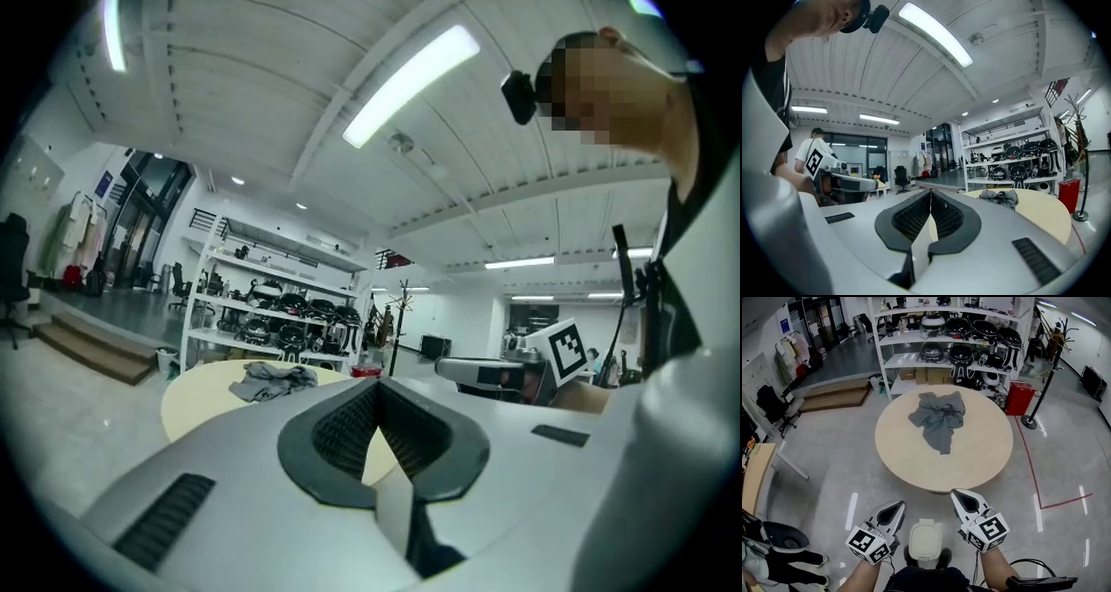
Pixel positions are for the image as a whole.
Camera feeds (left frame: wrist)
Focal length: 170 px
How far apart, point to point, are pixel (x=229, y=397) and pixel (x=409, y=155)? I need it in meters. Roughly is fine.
2.32
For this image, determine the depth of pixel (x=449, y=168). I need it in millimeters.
1564
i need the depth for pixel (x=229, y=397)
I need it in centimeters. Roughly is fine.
49
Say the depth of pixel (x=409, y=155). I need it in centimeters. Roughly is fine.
153
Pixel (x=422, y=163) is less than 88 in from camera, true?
yes
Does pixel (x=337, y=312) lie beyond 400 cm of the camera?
no
